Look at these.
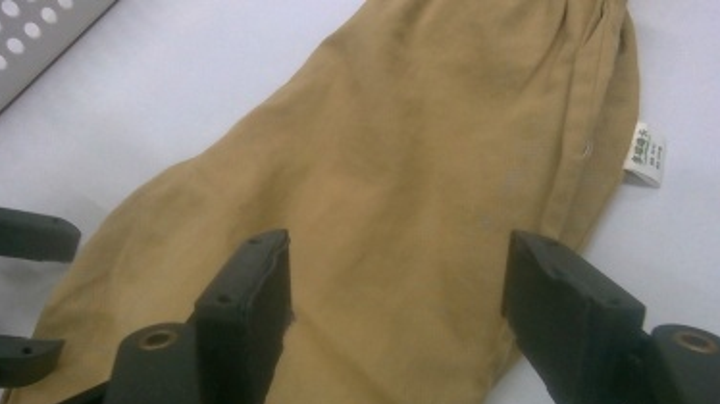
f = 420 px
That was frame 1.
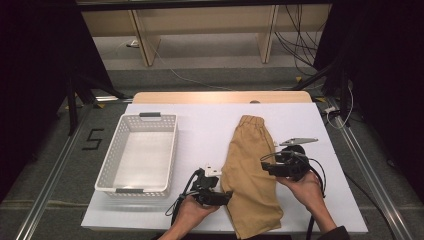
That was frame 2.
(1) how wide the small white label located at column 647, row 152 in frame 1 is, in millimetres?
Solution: 15
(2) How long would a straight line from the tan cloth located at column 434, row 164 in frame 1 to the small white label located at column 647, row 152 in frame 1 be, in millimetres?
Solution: 95
